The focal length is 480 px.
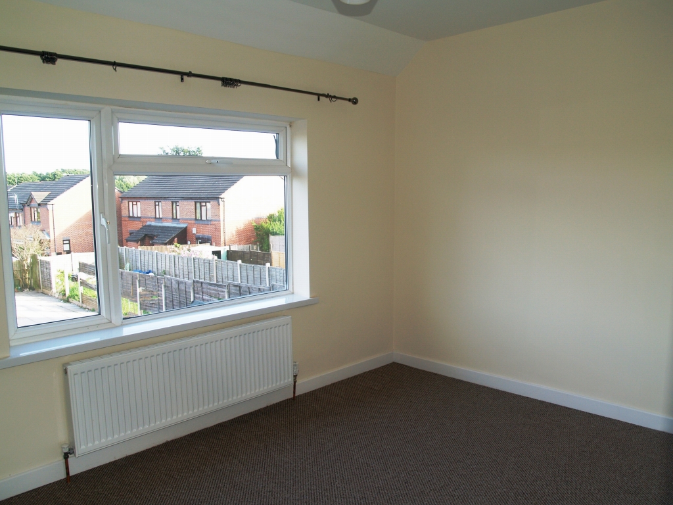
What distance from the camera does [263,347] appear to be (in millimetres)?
3254

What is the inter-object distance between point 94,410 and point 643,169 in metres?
3.50

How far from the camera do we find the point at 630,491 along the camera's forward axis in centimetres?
242

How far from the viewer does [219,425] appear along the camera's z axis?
3121 mm

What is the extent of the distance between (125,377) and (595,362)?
2.98 meters

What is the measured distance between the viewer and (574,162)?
321 cm

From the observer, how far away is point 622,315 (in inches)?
122

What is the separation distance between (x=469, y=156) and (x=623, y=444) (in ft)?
7.14

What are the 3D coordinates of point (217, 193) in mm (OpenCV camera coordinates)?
(-816, -404, 3270)

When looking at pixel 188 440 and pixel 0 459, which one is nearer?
pixel 0 459

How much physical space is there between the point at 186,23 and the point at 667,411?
148 inches

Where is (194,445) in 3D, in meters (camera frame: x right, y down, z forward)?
(-0.86, 1.17, 2.88)

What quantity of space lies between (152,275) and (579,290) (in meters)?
2.85

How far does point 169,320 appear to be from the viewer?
302cm

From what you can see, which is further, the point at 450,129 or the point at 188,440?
the point at 450,129

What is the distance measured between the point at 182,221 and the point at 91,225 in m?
0.56

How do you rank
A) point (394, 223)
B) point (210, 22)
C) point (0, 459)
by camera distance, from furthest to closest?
1. point (394, 223)
2. point (210, 22)
3. point (0, 459)

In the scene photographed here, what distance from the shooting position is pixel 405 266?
415cm

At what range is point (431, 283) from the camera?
13.1 feet

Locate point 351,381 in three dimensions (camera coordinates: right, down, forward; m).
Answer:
(0.12, 1.04, 3.85)

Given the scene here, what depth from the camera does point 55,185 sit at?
8.54ft

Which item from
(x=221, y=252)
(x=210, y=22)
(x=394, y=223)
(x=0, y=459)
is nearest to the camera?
(x=0, y=459)

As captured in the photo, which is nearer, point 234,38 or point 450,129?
point 234,38
